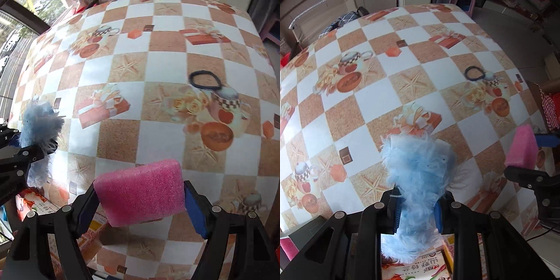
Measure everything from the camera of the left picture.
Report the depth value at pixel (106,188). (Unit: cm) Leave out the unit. 9.4
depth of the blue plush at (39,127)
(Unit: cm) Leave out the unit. 9.5
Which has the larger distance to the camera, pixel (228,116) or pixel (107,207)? pixel (228,116)
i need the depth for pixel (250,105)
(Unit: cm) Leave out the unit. 15.3
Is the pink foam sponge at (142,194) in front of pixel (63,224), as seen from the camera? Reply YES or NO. NO
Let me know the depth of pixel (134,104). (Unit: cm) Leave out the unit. 19.7
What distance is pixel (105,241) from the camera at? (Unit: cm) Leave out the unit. 19.6
